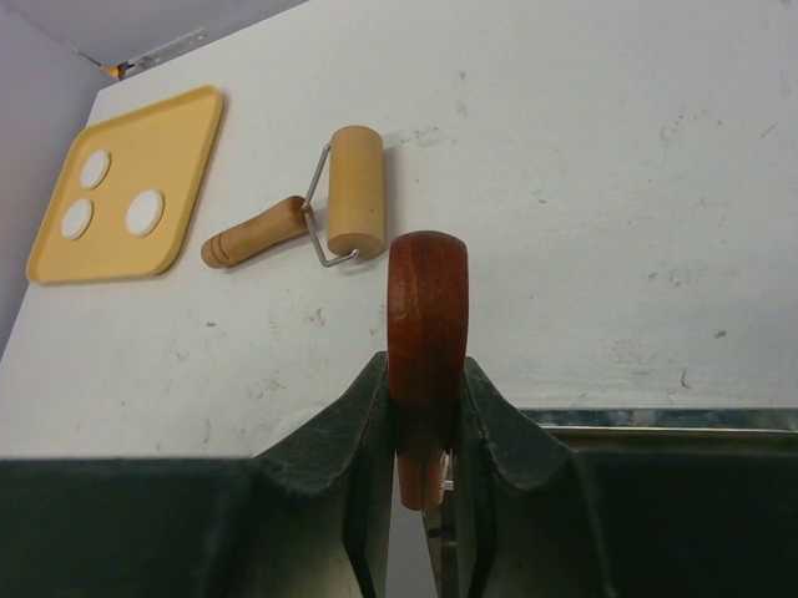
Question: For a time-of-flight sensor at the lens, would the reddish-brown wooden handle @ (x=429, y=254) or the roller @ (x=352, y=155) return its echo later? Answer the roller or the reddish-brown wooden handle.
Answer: the roller

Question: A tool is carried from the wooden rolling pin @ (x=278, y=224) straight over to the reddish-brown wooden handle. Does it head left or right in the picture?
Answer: right

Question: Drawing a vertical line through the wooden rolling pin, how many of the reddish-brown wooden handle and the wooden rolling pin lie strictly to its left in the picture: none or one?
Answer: none

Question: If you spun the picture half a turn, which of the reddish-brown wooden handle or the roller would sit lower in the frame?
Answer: the roller

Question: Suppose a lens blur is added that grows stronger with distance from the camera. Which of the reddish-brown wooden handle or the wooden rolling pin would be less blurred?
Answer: the reddish-brown wooden handle

